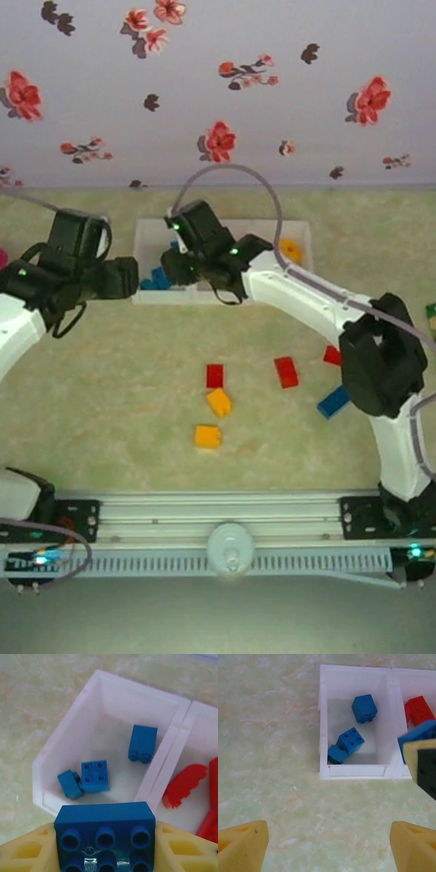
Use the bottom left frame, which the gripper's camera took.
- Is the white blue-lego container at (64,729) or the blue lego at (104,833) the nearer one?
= blue lego
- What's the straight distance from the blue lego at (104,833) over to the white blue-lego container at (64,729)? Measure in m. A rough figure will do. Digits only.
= 0.15
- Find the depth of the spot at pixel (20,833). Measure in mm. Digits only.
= 236
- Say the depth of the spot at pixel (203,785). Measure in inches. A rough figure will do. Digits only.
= 9
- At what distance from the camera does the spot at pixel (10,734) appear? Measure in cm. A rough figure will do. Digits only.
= 29
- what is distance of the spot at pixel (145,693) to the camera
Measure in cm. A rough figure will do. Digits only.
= 21
